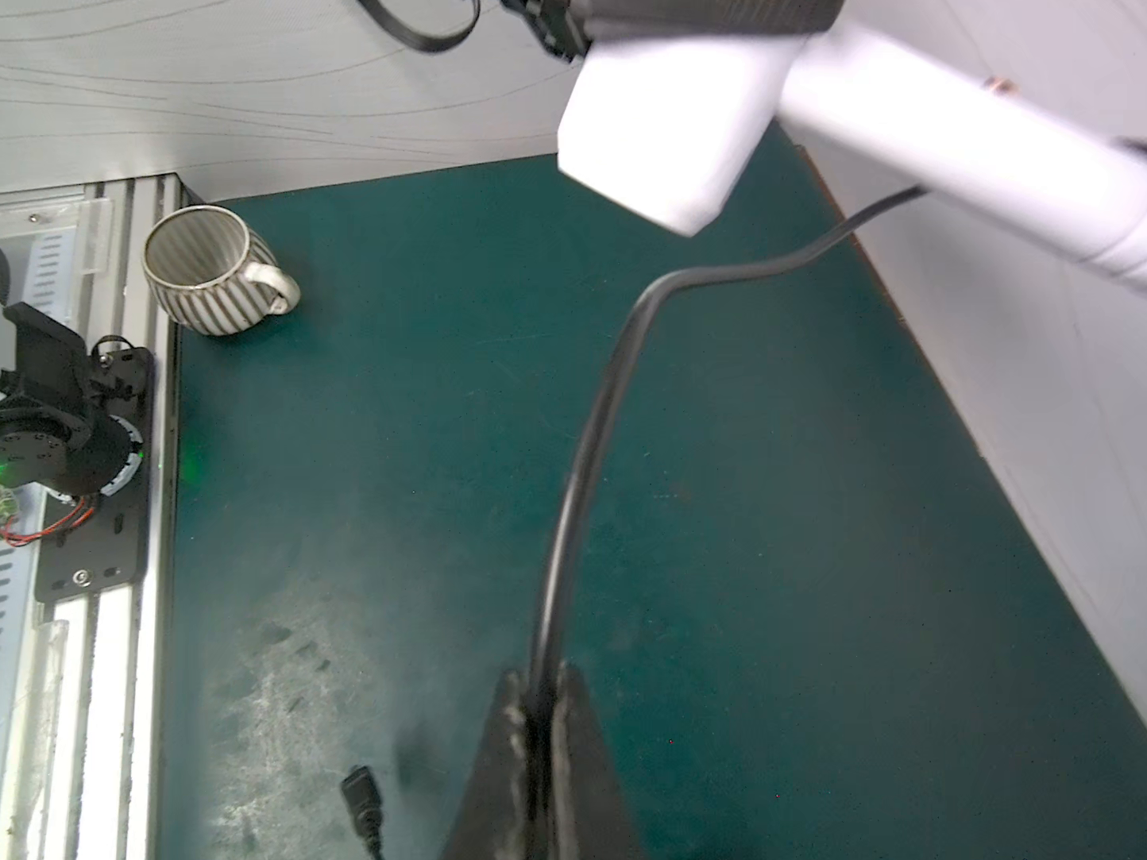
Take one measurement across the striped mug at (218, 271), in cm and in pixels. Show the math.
True span: about 10.0 cm
Edges: (166, 311), (262, 238)
Span in pixels = sqrt((262 - 166)^2 + (311 - 238)^2) = 121 px
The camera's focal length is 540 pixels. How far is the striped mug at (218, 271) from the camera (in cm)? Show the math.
Depth = focal length * true span / span in pixels = 540 * 10.0 / 121 = 44.6 cm
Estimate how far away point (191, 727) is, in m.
0.381
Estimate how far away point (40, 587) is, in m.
0.406
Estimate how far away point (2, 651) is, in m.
0.392
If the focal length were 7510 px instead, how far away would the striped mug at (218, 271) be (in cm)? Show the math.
Depth = focal length * true span / span in pixels = 7510 * 10.0 / 121 = 620.7 cm
